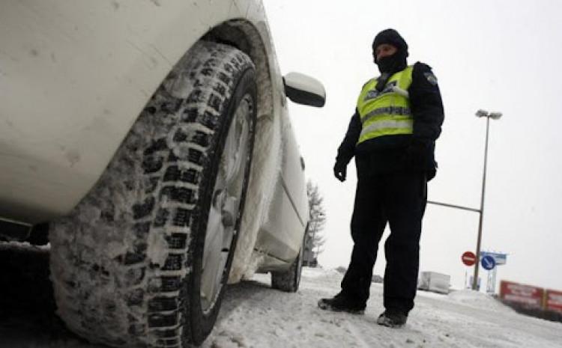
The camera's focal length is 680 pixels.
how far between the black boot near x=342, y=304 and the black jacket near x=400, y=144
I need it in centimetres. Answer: 108.3
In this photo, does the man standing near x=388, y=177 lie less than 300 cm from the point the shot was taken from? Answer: no
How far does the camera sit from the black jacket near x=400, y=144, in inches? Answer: 160.9
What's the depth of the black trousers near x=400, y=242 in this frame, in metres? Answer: 4.054
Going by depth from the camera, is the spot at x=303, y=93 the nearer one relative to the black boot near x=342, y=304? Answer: yes
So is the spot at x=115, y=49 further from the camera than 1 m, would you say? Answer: yes
